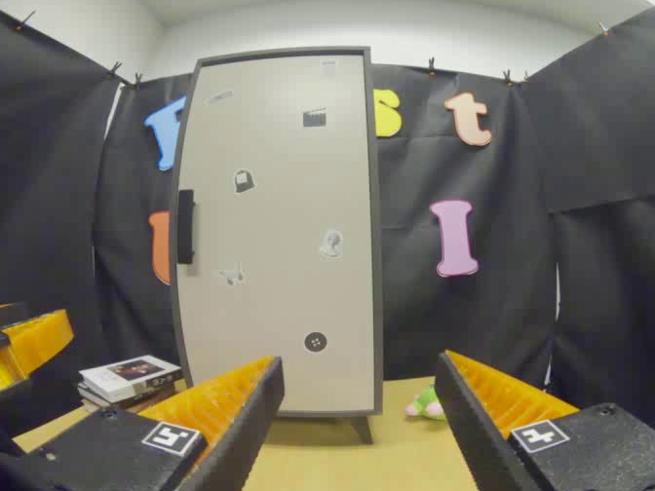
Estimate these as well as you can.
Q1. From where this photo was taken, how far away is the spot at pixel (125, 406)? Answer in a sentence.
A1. The camera sees the spot at pixel (125, 406) at a depth of 22.0 inches.

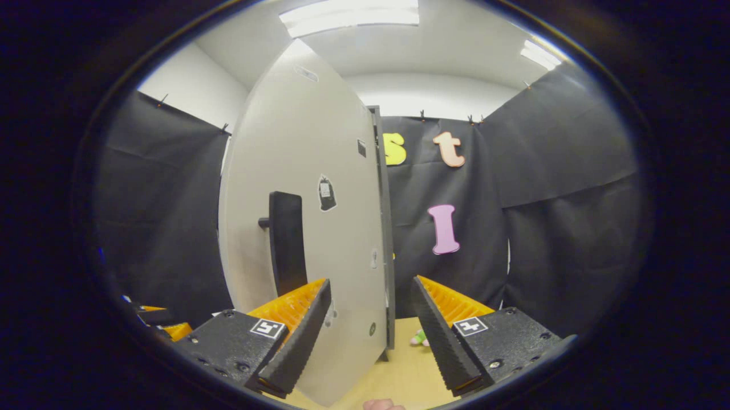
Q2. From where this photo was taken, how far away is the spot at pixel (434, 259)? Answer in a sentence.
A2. The camera sees the spot at pixel (434, 259) at a depth of 37.7 inches.

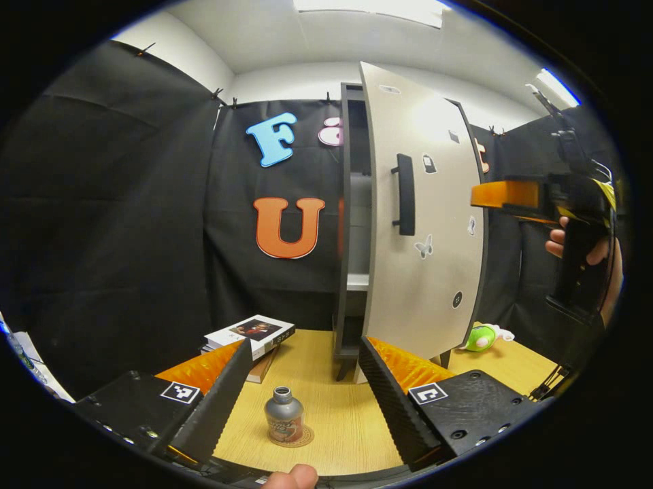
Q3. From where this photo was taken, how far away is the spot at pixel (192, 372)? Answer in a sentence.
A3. The camera sees the spot at pixel (192, 372) at a depth of 3.2 inches.

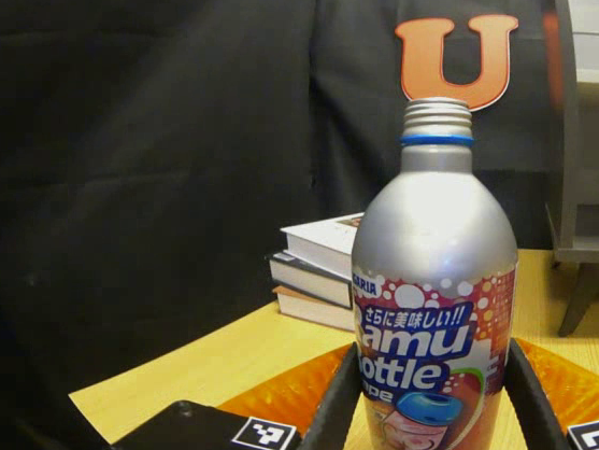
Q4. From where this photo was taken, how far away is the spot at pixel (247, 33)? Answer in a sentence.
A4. The camera sees the spot at pixel (247, 33) at a depth of 30.2 inches.

